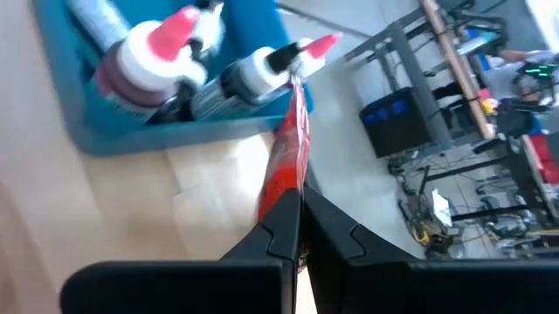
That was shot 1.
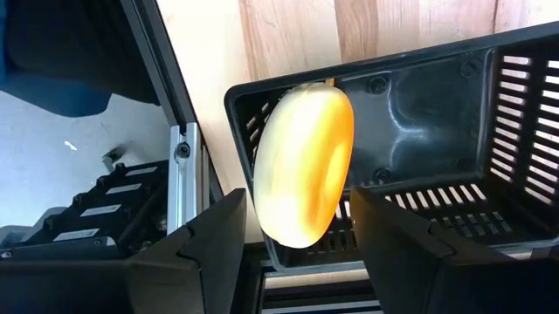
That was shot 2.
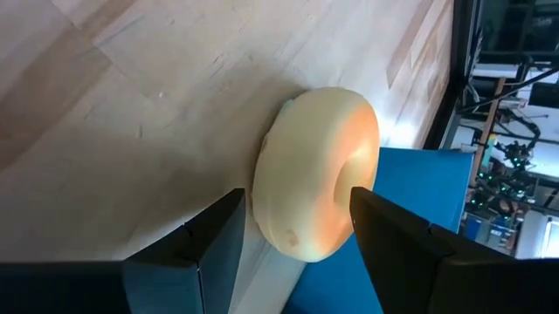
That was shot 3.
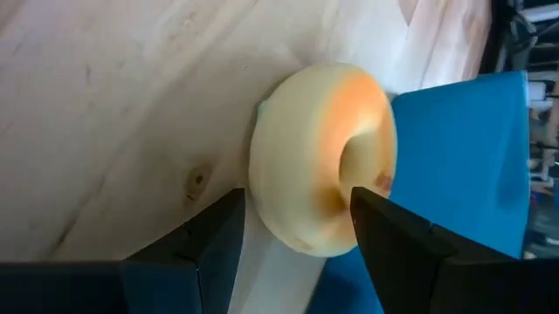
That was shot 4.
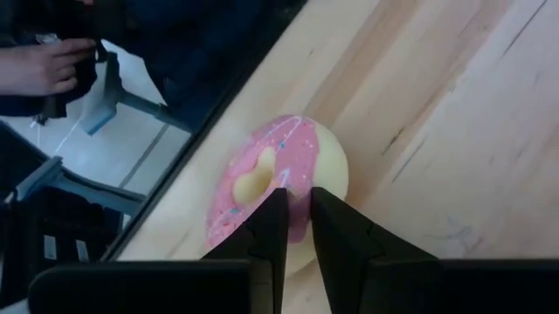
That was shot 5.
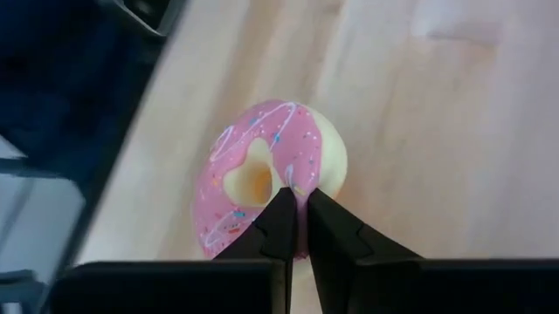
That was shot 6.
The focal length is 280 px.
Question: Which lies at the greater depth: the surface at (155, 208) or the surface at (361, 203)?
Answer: The surface at (155, 208)

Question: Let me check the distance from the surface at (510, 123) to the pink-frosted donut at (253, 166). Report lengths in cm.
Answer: 13 centimeters

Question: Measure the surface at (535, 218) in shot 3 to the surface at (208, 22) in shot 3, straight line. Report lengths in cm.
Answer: 334 centimeters

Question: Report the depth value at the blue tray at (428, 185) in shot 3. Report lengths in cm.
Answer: 17 centimeters

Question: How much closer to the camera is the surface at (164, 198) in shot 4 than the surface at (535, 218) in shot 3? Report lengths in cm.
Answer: 236 centimeters

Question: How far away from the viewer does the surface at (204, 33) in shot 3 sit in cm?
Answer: 8 centimeters

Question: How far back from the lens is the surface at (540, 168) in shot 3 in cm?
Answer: 237 centimeters

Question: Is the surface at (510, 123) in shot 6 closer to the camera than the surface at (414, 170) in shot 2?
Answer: Yes

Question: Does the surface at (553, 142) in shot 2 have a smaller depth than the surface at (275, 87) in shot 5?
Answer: Yes

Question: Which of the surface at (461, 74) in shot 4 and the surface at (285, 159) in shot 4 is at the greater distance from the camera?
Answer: The surface at (461, 74) in shot 4

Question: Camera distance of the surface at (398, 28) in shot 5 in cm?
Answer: 17 centimeters

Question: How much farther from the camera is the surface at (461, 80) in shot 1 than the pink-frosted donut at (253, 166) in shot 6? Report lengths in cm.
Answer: 197 centimeters

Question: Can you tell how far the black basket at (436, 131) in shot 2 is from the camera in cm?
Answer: 18 centimeters

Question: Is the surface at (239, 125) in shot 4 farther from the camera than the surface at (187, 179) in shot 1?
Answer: No

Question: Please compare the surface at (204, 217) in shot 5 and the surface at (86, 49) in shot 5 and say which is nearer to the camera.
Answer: The surface at (204, 217) in shot 5

